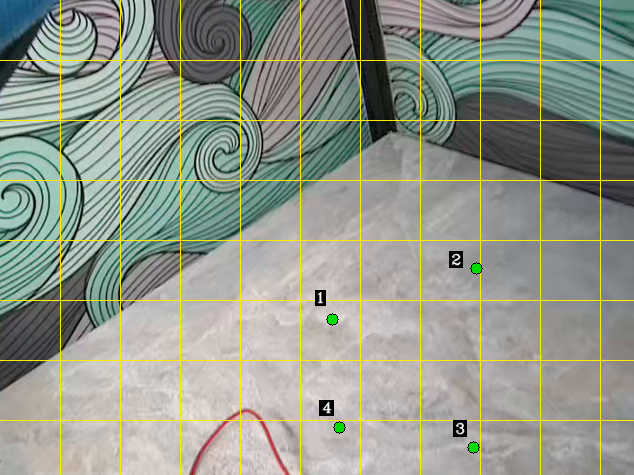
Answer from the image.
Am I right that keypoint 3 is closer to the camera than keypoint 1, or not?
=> yes
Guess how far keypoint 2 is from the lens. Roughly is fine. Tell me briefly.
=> About 25 in from the camera.
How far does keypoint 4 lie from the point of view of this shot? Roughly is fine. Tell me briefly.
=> Around 21 in.
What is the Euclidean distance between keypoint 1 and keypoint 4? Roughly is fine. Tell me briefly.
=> ~5 in
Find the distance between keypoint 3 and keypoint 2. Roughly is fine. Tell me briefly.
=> That's roughly 8 in.
